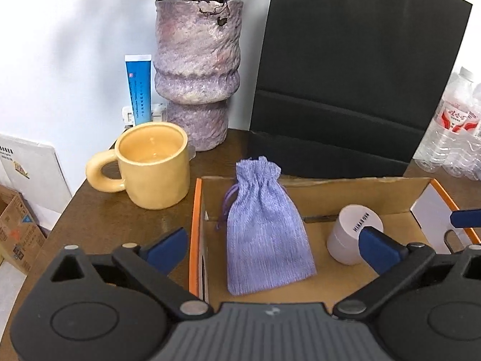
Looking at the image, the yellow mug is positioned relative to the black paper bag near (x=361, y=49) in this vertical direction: down.
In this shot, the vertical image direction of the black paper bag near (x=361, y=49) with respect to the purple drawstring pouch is up.
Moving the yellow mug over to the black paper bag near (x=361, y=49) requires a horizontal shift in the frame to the right.
